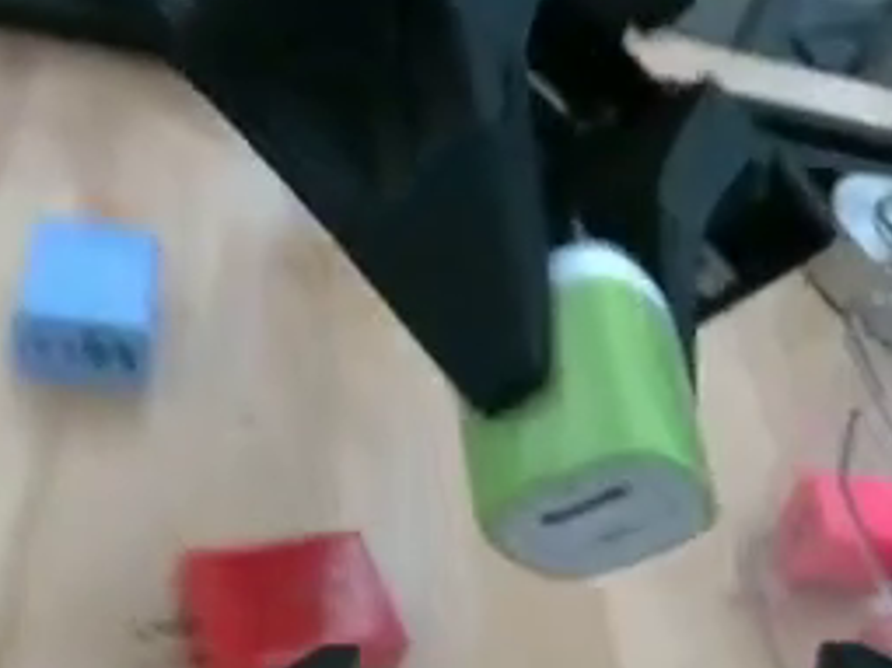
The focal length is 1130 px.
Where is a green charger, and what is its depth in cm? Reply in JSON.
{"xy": [585, 466], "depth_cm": 13.7}
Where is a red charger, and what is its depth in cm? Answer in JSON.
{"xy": [288, 596], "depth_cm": 32.0}
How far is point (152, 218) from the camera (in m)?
0.466
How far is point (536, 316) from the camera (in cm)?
14.2
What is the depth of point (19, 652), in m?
0.314
